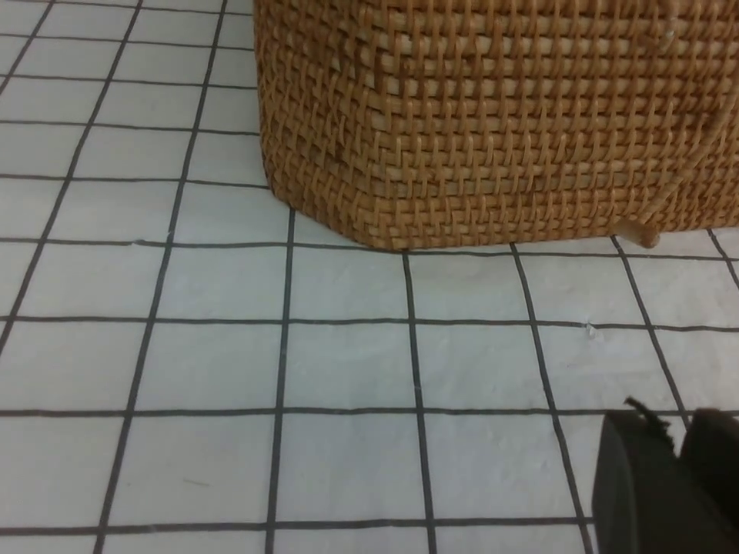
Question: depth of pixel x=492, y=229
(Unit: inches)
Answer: 11.3

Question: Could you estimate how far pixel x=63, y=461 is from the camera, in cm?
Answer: 21.5

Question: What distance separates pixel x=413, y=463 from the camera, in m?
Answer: 0.223

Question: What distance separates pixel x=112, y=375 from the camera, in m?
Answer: 0.237

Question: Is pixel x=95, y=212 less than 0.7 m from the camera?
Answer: Yes

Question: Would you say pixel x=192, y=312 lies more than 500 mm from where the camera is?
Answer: No

